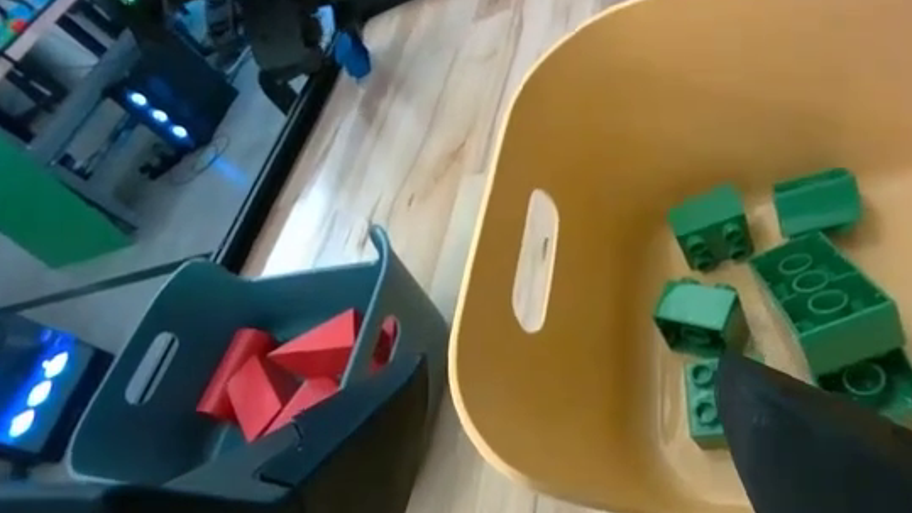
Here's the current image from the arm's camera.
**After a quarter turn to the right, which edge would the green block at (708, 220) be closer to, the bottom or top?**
bottom

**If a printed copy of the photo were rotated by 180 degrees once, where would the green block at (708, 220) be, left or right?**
left

